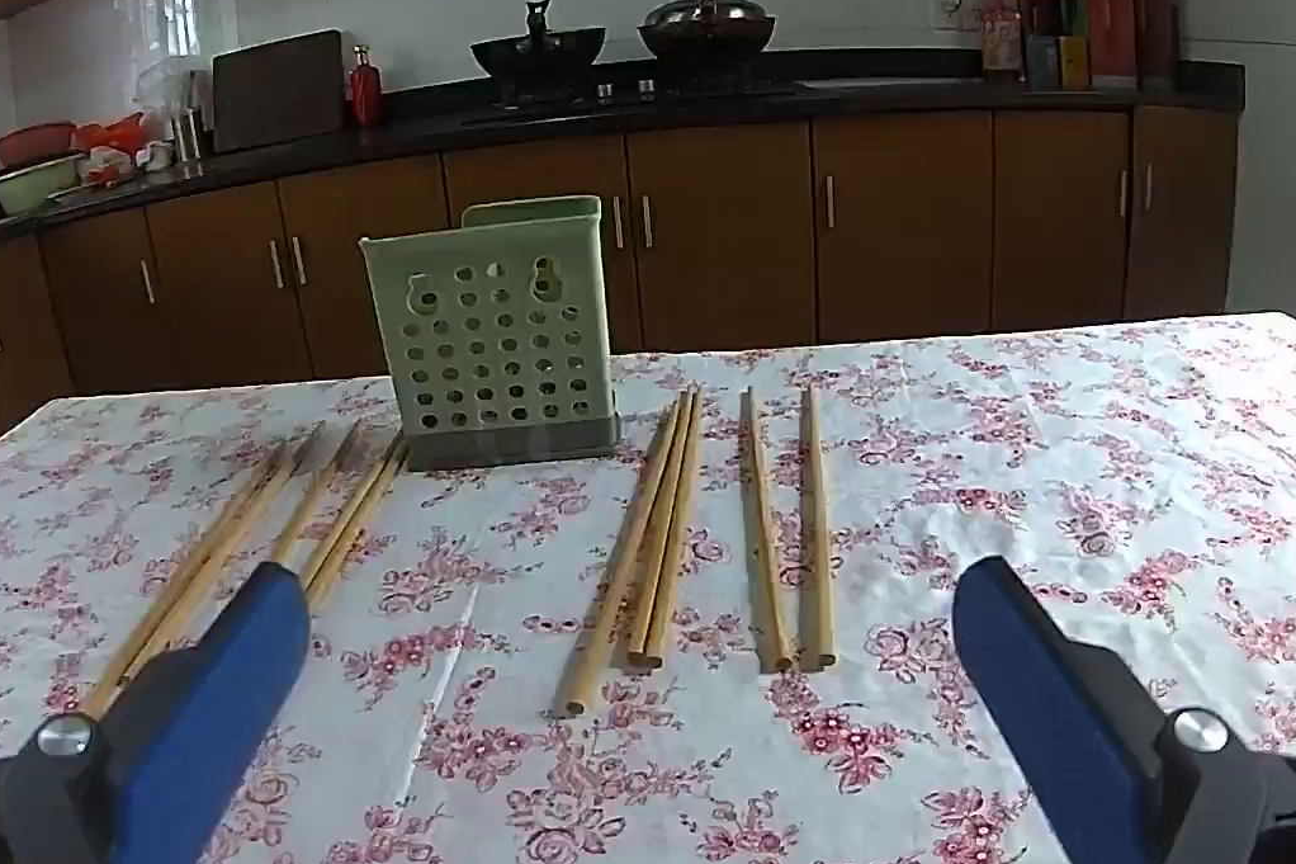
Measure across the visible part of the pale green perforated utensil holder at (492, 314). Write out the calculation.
Physical size: about 12.6 cm
Opposite edges: (384, 344), (605, 324)
Size in pixels = sqrt((605 - 384)^2 + (344 - 324)^2) = 222 px
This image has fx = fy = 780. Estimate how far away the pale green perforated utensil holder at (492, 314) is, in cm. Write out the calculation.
Distance = focal length * physical size / size in pixels = 780 * 12.6 / 222 = 44.3 cm
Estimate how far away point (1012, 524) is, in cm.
34.1
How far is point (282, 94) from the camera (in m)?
1.935
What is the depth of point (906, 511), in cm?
36.8
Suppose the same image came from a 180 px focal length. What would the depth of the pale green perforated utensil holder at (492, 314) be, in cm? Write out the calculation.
Distance = focal length * physical size / size in pixels = 180 * 12.6 / 222 = 10.2 cm
